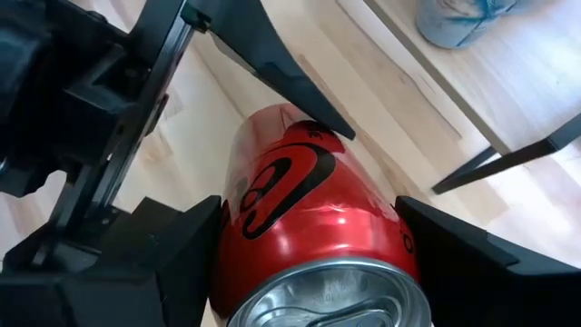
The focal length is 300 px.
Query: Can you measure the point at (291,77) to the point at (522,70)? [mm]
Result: ~227 millimetres.
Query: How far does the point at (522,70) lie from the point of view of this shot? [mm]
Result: ~235 millimetres.
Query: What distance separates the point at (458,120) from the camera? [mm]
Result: ~379 millimetres.
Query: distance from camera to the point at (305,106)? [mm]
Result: ~118 millimetres.
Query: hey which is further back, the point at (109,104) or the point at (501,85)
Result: The point at (501,85).
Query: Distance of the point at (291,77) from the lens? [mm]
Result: ~113 millimetres.
